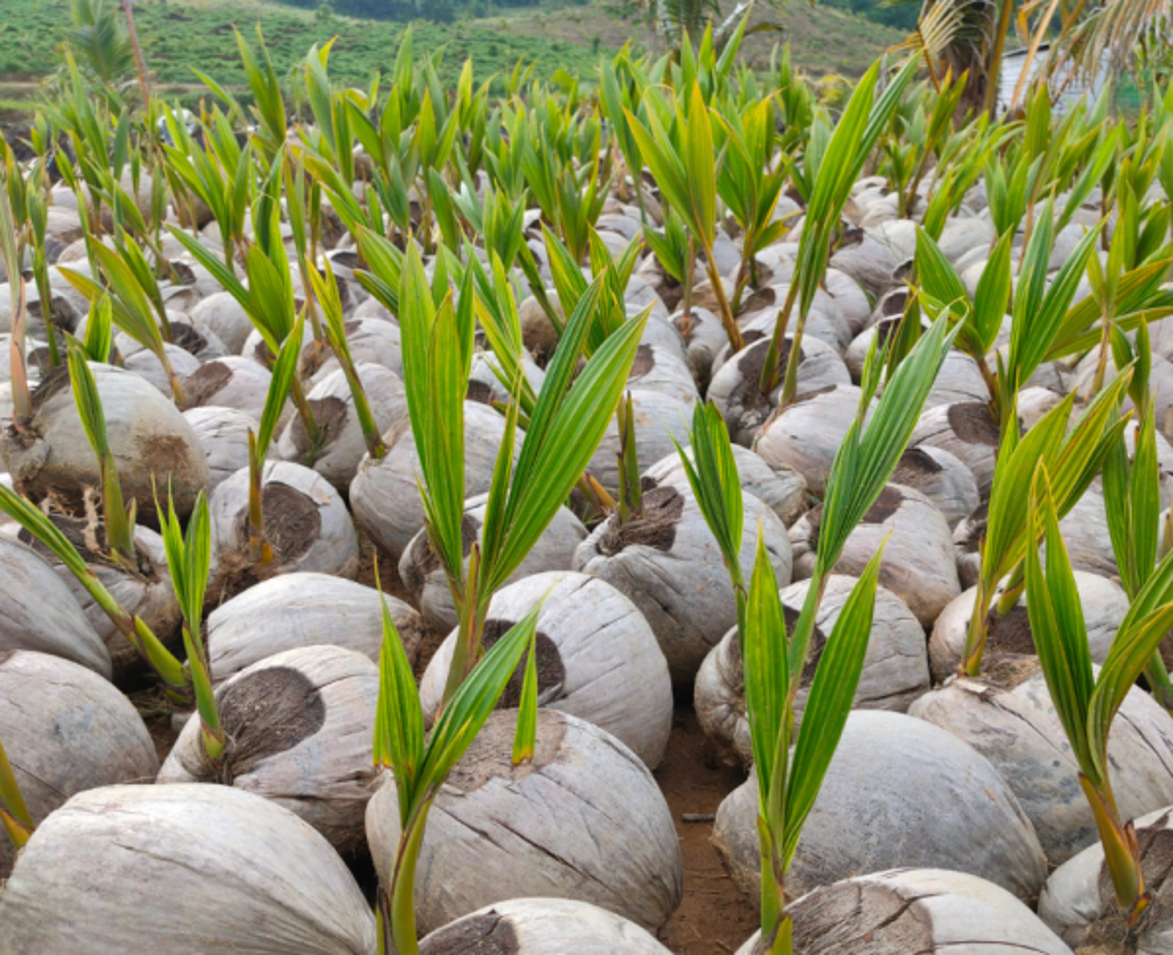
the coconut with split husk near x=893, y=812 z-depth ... 95.6cm
